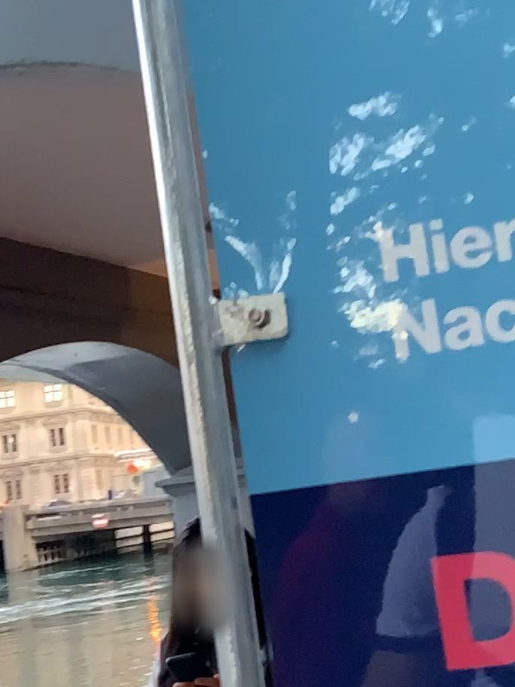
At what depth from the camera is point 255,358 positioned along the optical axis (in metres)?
0.78

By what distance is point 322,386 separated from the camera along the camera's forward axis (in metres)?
0.77

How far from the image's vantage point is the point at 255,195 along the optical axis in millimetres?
790

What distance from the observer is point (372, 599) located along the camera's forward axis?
750mm

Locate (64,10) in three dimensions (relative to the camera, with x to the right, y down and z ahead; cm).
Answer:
(-27, -46, 167)

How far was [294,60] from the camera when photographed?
790mm

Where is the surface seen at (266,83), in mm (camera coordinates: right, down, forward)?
(6, -171, 793)

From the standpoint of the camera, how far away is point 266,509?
2.53 ft

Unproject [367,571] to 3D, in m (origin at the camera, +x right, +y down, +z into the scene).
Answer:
(0.07, 0.14, 0.75)

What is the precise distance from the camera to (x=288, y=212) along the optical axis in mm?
782

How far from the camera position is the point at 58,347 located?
2.82m

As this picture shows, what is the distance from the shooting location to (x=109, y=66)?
5.47ft
